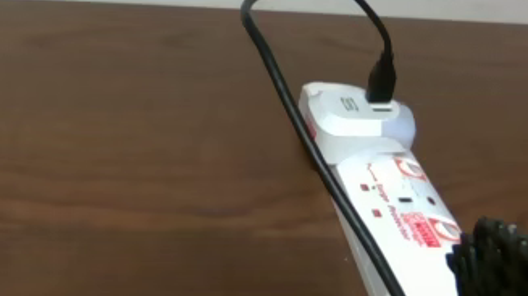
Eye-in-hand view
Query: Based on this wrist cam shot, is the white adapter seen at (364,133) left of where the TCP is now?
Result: no
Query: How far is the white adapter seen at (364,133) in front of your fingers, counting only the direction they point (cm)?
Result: 22.9 centimeters
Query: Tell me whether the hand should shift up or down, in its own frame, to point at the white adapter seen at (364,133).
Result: down
